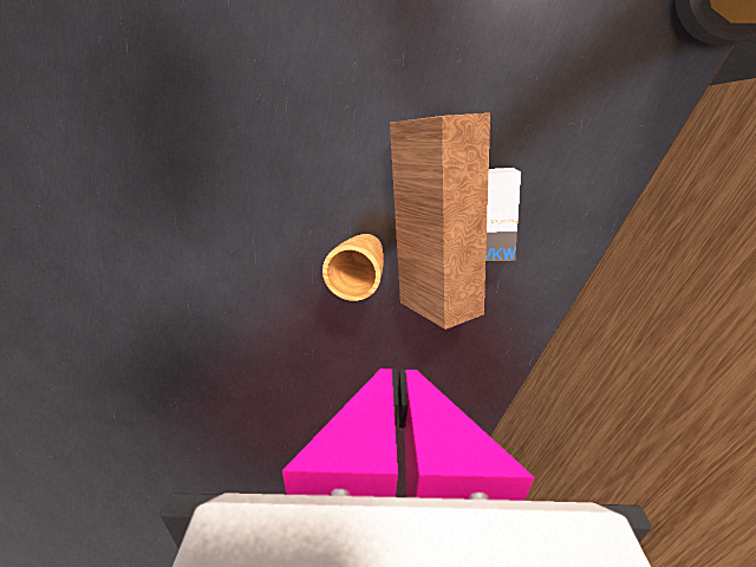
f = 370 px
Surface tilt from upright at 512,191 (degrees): 90 deg
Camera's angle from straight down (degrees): 24 deg
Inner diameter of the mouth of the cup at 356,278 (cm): 4.4 centimetres
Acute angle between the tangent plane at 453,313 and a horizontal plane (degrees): 39 deg
